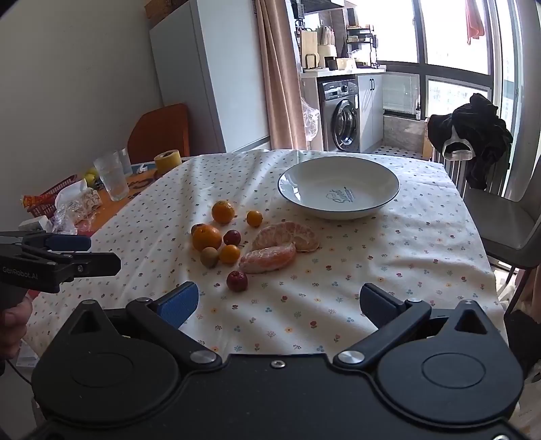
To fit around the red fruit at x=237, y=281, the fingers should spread 2.5 cm.
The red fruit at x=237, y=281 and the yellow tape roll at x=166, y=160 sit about 52.7 cm from each other.
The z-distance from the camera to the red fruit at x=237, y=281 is 28.6 cm.
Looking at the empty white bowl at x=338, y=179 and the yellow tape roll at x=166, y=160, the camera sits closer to the empty white bowl.
